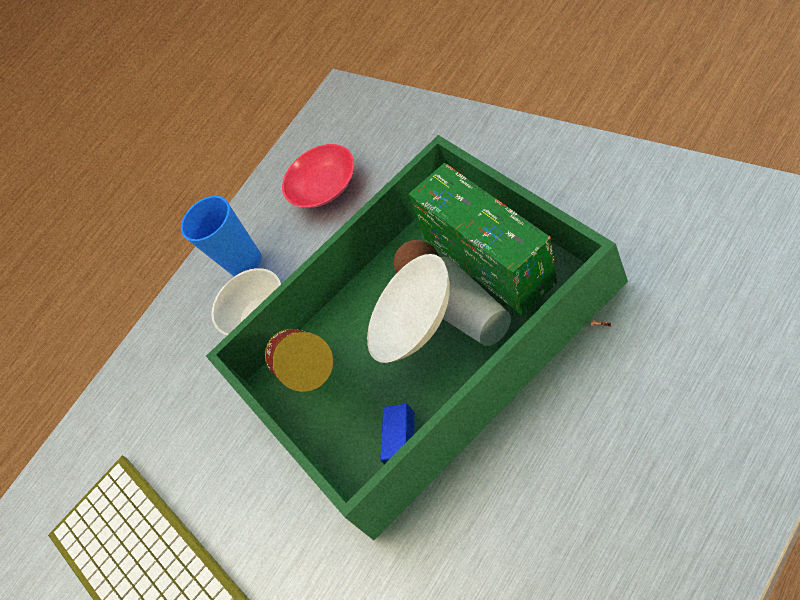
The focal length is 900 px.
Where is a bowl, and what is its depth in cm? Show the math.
Pixel: (318, 176)
Edge pixels: (291, 203), (346, 148)
Size in pixels = √((346 − 291)² + (203 − 148)²) = 78 px
True size ≈ 11.0 cm
Distance = focal length × true size ÷ size in pixels = 900 × 11.0 ÷ 78 = 126.9 cm
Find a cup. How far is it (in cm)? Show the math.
Pixel: (225, 240)
Edge pixels: (195, 203), (241, 272)
Size in pixels = √((241 − 195)² + (272 − 203)²) = 83 px
True size ≈ 11.1 cm
Distance = focal length × true size ÷ size in pixels = 900 × 11.1 ÷ 83 = 120.4 cm
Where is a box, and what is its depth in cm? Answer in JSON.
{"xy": [485, 238], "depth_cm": 95.5}
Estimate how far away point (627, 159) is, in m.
1.098
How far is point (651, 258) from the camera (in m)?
1.011
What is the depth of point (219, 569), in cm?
99.4
